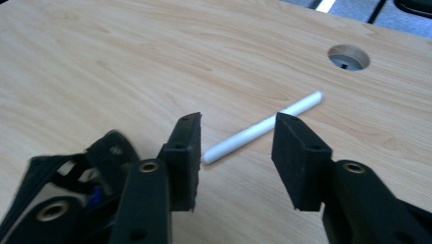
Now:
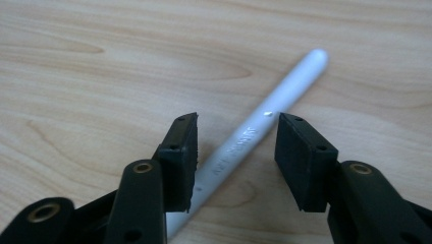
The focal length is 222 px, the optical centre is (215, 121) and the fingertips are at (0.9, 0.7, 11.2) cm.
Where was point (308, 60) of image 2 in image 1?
[311, 95]
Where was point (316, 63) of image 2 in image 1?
[315, 97]
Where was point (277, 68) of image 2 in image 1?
[285, 95]
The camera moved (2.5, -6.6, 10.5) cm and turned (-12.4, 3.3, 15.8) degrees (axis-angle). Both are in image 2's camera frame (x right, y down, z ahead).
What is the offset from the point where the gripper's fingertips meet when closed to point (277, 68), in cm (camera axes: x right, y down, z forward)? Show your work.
Same point in image 1: (285, 95)
Lens distortion: small
With the camera's turn undone = (285, 95) rotated by (12.4, -3.3, -15.8) degrees = (258, 28)
Parallax in y = 28 - 68 = -40 px
Pixels from centre = 28 - 121 = -93 px
Depth = (focal length * move down - pixels from centre * move ahead) / parallax = (222 * (-6.6) - (-93) * 10.5) / (-40) = (-1465.2 - (-976.5)) / (-40) = -488.7 / (-40) = 12.2 cm
Right of the camera = (x - centre x) * depth / focal length = (277 - 215) * 12.2 / 222 = 3.4 cm
Down from the camera = (y - centre y) * depth / focal length = (68 - 121) * 12.2 / 222 = -2.9 cm
From the fingertips = (right, down, depth) - fingertips = (3.4, -2.9, 12.2) - (0.9, 0.7, 11.2) = (2.5, -3.6, 1.0) cm
Between the fingers? no
